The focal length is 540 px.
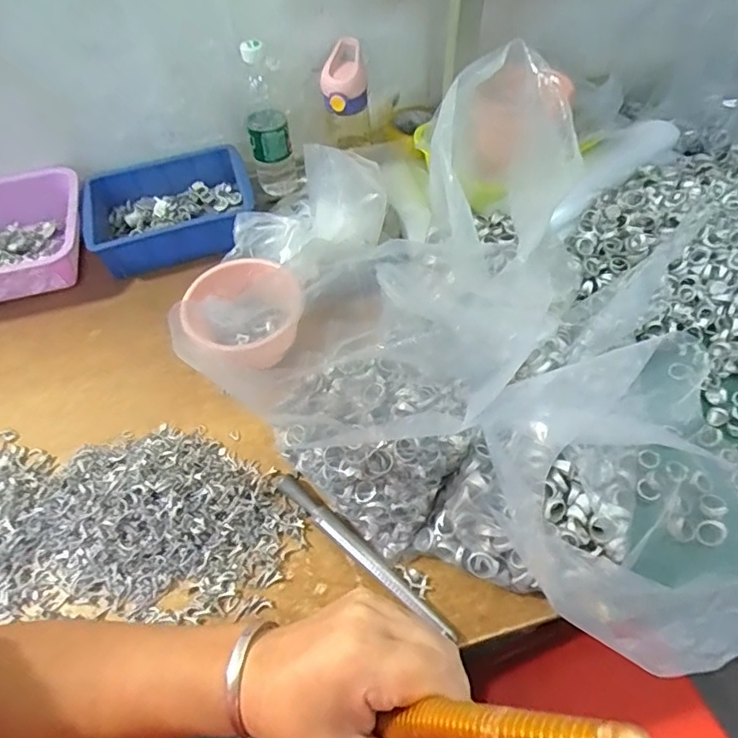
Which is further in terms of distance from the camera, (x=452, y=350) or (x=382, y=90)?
(x=382, y=90)

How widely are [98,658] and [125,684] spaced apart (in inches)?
0.88

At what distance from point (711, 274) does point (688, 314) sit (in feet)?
0.22

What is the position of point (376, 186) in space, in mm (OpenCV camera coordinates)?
(9, -231, 682)

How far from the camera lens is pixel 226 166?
35.76 inches

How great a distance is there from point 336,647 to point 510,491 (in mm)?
330

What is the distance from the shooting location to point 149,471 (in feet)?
2.02

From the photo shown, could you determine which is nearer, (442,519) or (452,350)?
(442,519)

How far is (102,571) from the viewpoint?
23.00 inches

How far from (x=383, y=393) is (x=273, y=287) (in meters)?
0.26

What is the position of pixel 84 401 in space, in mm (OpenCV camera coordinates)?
(-398, 45, 753)

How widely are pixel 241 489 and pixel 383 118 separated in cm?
65.9

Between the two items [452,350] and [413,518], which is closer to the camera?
[413,518]

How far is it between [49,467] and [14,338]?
0.30 metres

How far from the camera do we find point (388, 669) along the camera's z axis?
0.23m

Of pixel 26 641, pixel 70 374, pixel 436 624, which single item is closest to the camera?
pixel 26 641

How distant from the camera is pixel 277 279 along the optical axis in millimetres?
727

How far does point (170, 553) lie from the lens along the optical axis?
580mm

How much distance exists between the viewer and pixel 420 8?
0.81 m

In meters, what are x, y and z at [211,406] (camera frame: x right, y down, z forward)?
(-0.209, 0.049, 0.714)

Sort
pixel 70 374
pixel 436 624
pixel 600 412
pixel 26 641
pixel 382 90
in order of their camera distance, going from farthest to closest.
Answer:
pixel 382 90, pixel 70 374, pixel 600 412, pixel 436 624, pixel 26 641

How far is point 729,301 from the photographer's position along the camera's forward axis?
0.70 metres

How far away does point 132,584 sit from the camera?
57.2cm
